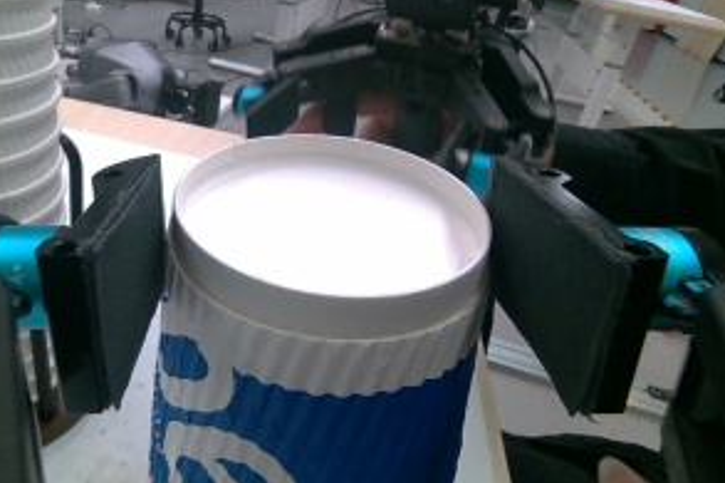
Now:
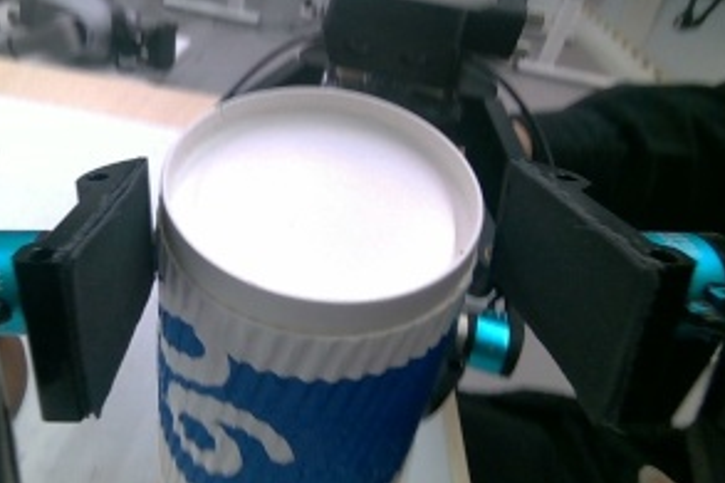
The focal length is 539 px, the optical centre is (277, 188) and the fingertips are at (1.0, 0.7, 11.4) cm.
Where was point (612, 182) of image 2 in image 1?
[629, 199]
